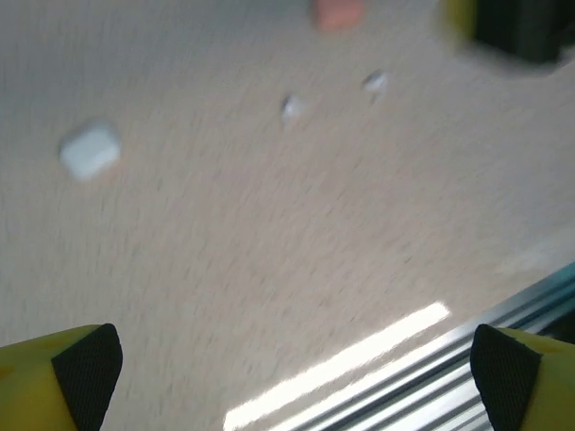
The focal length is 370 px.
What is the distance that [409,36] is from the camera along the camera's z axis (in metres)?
0.467

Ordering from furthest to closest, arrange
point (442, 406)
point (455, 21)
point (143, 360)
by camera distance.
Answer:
point (442, 406) > point (143, 360) > point (455, 21)

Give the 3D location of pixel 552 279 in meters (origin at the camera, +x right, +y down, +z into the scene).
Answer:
(0.335, 0.081, 0.459)

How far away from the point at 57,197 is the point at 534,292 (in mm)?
574

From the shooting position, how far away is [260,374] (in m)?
0.407

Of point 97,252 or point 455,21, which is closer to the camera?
point 455,21

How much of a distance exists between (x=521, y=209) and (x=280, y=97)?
0.336 m

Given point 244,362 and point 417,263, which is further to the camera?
point 417,263

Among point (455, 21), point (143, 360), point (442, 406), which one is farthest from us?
point (442, 406)

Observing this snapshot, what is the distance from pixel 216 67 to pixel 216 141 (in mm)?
91

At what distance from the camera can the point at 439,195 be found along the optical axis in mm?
452

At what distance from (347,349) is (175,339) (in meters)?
0.193

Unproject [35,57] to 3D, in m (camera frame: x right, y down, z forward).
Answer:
(-0.283, -0.178, 0.407)

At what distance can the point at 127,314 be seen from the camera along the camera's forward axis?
15.59 inches

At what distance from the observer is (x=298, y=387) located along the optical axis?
41.1 centimetres

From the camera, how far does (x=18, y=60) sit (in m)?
0.405

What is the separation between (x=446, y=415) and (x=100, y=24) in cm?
60.6

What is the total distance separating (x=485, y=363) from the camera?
90mm

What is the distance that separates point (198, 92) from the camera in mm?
427

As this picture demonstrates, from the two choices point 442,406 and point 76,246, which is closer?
point 76,246

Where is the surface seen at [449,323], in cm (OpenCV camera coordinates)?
(19.4, 13.0, 43.8)

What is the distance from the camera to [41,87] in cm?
40.5

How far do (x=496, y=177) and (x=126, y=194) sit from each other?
1.471 feet
